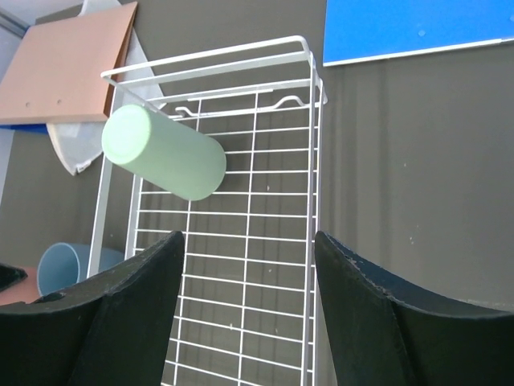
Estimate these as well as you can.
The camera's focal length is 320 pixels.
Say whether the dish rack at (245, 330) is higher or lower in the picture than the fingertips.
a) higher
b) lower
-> b
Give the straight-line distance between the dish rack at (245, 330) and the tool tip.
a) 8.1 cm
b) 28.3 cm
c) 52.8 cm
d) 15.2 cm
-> b
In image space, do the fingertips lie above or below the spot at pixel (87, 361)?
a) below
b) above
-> b
